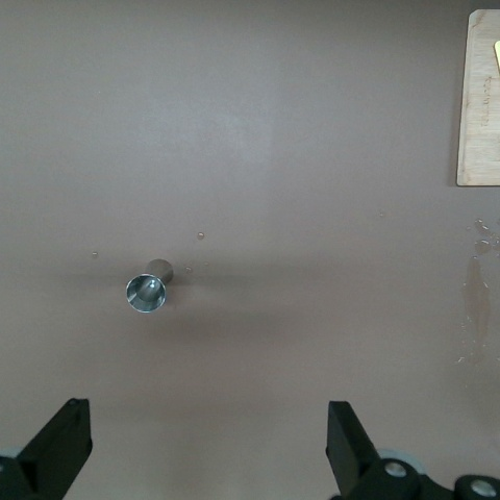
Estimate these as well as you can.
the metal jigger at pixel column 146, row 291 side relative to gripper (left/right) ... left
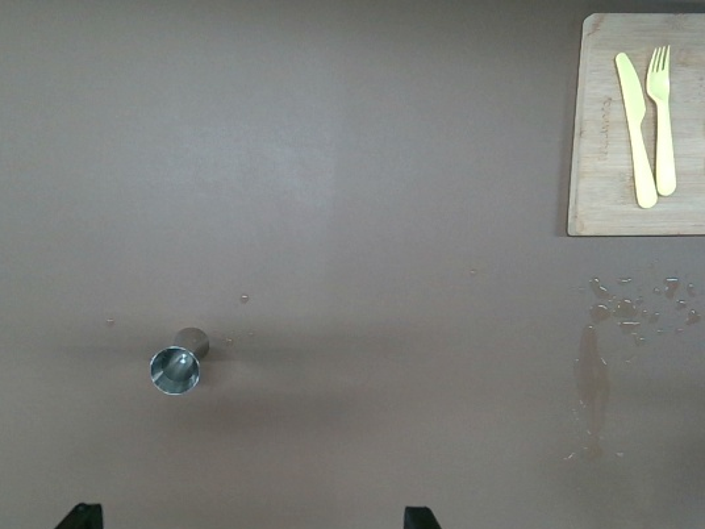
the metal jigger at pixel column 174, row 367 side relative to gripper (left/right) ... left
